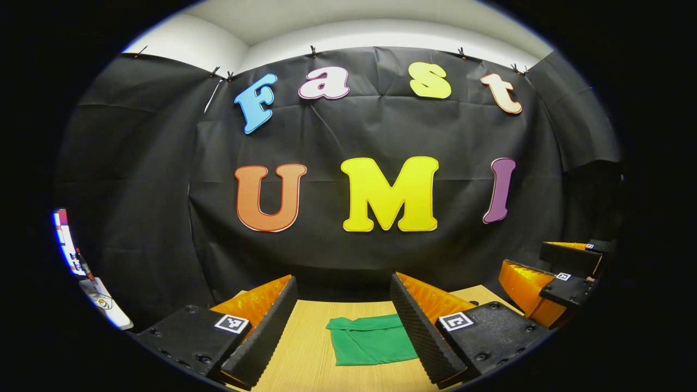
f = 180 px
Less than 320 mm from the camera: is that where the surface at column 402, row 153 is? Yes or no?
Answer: no
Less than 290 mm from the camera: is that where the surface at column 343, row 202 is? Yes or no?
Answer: no
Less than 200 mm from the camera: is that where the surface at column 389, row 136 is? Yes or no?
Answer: no
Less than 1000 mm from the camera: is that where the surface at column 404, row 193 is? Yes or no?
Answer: yes
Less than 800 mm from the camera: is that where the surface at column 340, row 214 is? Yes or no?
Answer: yes
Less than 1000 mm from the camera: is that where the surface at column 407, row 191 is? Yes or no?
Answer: yes
